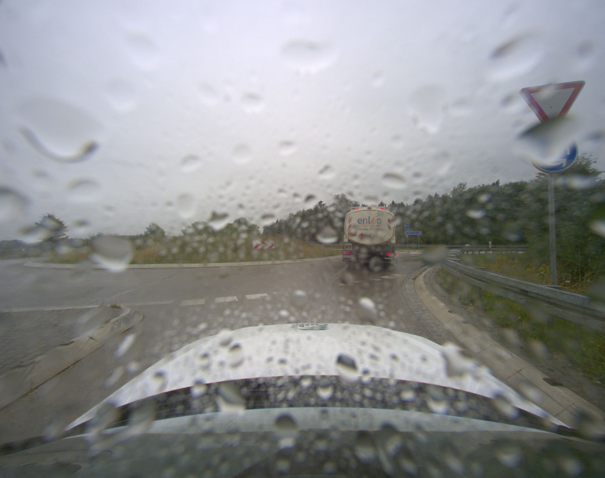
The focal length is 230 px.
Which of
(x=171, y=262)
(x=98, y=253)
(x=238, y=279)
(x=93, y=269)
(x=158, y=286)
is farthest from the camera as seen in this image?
(x=98, y=253)

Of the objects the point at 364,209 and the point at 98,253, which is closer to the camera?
the point at 364,209

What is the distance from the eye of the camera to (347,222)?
1117cm

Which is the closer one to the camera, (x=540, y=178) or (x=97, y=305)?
(x=97, y=305)

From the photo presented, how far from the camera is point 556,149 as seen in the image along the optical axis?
3575 mm

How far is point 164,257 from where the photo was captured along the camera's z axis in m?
13.9

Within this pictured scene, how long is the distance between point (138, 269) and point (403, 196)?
13.1 meters

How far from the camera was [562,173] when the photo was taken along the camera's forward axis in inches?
514

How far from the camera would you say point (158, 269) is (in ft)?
36.6

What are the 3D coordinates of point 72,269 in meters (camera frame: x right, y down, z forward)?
(-11.68, 1.56, 11.28)

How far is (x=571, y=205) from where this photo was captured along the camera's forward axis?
12.4m

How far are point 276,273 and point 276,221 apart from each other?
3.54 m

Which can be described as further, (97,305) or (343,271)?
(343,271)

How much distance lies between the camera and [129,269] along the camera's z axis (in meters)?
11.0

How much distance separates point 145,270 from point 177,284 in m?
5.11

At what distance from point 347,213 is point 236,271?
8323mm

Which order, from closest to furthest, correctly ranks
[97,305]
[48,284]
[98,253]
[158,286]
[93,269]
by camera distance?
[97,305]
[158,286]
[48,284]
[93,269]
[98,253]

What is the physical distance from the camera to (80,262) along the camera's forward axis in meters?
13.6

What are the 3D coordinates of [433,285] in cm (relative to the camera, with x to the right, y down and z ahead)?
(359, 134, 644)

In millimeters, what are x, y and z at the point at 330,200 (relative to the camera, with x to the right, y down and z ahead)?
(1165, -1842, 11235)

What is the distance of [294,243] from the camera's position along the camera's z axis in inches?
622

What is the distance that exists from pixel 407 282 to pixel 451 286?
5.74 ft

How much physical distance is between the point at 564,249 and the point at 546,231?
656cm
